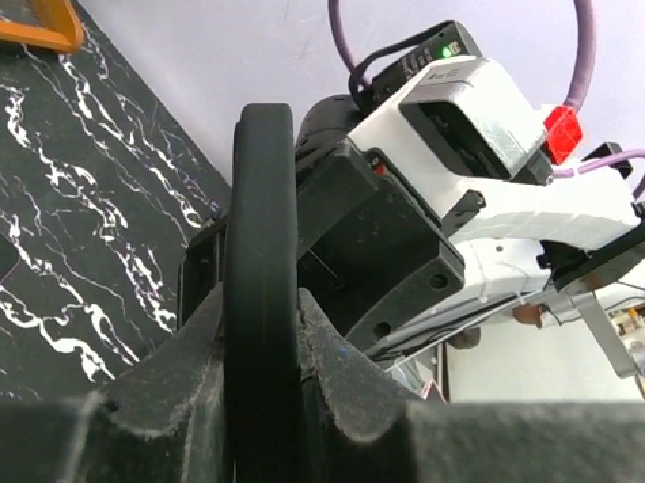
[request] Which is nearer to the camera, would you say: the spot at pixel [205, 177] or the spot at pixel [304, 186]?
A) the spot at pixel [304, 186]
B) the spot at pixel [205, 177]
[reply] A)
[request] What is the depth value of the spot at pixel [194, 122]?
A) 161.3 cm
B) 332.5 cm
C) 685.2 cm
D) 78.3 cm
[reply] D)
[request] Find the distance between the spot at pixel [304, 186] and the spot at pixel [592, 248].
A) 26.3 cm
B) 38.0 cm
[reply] B)
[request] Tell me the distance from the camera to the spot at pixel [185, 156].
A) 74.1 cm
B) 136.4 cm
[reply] A)
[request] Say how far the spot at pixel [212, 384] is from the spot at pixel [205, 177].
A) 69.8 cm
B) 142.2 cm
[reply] A)
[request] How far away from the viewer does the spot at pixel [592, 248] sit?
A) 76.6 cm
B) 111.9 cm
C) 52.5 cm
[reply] C)
